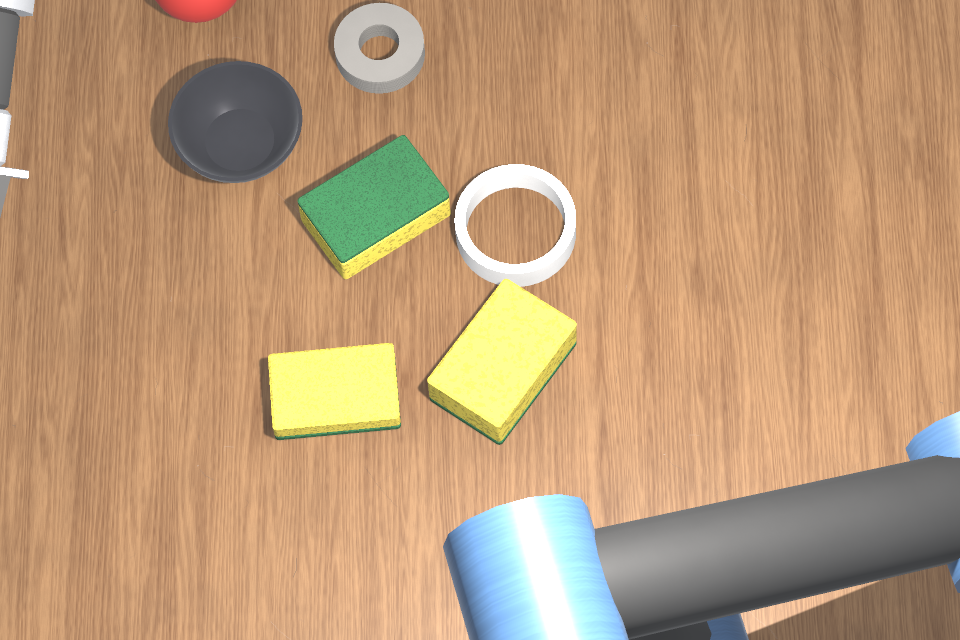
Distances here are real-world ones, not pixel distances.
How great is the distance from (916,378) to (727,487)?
16.7 cm

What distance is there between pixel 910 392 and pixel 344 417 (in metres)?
0.422

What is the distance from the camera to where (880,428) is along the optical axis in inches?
87.19

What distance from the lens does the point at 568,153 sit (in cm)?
231.3

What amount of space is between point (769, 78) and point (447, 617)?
1.657 feet

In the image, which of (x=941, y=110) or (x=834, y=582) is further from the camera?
(x=941, y=110)

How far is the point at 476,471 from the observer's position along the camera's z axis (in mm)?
2211

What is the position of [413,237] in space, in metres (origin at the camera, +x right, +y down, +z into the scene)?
(-0.051, -0.063, 2.285)

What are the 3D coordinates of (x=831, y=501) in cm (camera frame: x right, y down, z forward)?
(22.5, 11.6, 190.7)

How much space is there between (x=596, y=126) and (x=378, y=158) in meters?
0.177

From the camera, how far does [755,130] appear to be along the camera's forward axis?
2316 millimetres

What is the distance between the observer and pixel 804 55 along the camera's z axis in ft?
7.682

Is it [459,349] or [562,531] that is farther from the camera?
[459,349]

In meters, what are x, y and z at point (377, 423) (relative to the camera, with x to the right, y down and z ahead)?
(-0.076, 0.077, 2.211)

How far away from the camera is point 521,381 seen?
219.6 centimetres

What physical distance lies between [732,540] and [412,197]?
19.89 inches

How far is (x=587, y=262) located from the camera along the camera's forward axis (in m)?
2.276

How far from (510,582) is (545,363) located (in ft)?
1.402

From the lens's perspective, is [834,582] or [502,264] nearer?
[834,582]

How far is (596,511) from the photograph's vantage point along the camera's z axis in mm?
2195

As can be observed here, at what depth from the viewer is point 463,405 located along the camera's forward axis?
7.191 feet
